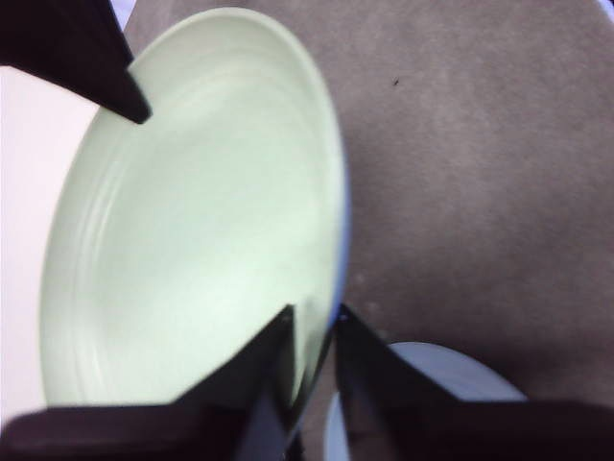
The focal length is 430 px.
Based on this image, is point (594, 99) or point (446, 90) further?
point (446, 90)

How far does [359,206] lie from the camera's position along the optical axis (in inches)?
14.24

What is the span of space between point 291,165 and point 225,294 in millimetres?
52

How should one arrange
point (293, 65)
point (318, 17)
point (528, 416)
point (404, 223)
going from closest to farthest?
point (528, 416)
point (293, 65)
point (404, 223)
point (318, 17)

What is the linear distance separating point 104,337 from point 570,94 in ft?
0.886

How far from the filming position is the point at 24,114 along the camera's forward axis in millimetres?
840

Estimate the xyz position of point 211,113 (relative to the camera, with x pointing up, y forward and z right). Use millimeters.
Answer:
(46, 172, -40)

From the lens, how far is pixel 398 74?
0.332 m

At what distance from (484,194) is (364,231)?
0.106 meters

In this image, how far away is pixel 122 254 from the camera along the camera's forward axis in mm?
193

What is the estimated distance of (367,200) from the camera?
1.161 feet

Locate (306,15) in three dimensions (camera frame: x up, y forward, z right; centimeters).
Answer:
(20.5, 41.6, -0.7)

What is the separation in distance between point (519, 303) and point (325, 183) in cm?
18.6

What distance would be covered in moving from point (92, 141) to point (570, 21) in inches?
10.16

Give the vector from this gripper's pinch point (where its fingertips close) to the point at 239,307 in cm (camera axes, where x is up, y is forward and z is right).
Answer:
(0.0, 2.1, -2.6)

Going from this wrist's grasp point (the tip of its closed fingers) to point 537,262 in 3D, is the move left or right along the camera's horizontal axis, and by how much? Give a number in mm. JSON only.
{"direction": "right", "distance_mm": 130}

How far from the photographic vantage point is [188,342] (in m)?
0.166

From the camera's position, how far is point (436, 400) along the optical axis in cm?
7.8

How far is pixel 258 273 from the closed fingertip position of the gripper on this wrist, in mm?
28

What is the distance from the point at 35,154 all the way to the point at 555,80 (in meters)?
0.876

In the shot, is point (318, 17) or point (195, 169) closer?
point (195, 169)

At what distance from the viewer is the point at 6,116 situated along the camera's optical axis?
81.7cm

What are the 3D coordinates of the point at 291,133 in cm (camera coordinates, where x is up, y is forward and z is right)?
(3.3, 14.8, -0.8)

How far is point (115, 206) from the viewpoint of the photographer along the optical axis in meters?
0.197

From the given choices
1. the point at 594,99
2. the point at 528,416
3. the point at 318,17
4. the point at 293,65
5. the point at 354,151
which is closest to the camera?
the point at 528,416

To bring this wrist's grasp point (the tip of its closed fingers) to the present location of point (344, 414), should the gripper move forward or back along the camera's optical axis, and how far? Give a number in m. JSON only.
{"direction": "back", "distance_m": 0.027}

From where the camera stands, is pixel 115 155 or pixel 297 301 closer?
pixel 297 301
